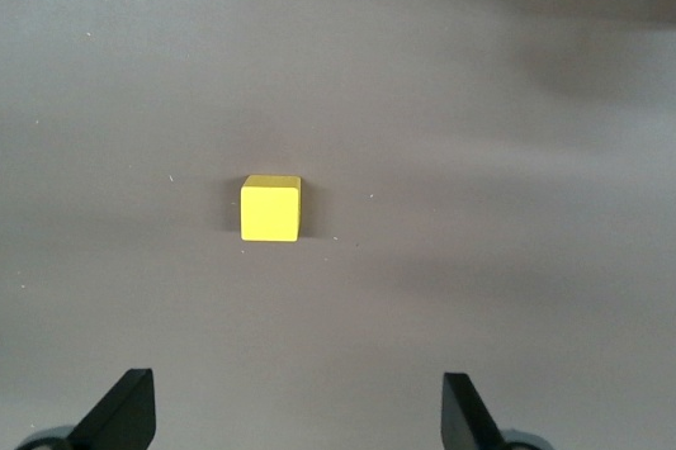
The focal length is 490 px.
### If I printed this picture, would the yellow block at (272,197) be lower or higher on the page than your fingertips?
Higher.

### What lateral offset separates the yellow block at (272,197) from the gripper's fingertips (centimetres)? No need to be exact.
Left: 4 centimetres.

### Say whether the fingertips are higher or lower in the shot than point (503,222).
Lower.

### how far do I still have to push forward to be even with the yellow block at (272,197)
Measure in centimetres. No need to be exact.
27 centimetres.

